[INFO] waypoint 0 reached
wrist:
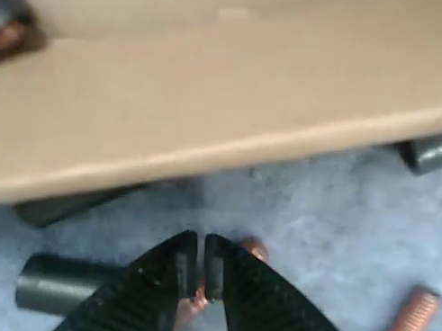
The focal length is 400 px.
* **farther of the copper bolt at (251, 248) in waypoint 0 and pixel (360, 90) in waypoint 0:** copper bolt at (251, 248) in waypoint 0
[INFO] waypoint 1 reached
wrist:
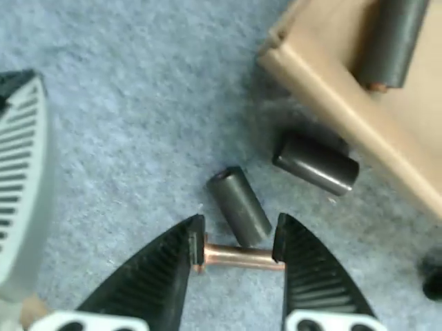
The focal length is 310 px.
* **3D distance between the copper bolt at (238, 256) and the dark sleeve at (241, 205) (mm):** 29
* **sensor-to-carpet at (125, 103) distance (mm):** 140
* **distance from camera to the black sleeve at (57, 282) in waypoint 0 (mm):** 124
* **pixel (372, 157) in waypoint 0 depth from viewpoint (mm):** 115
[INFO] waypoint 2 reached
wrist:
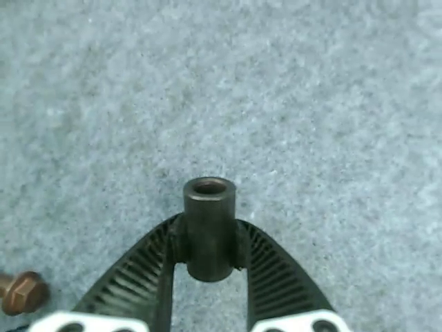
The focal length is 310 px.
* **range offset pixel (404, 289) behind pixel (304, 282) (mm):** 45
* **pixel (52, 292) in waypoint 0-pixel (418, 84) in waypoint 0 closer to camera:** pixel (418, 84) in waypoint 0
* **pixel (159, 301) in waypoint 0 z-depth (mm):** 97
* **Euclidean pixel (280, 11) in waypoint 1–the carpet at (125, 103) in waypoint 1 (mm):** 77
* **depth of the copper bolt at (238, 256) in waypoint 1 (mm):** 151
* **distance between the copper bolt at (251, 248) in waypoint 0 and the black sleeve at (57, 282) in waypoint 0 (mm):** 60
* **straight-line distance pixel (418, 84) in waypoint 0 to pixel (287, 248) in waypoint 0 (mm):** 79
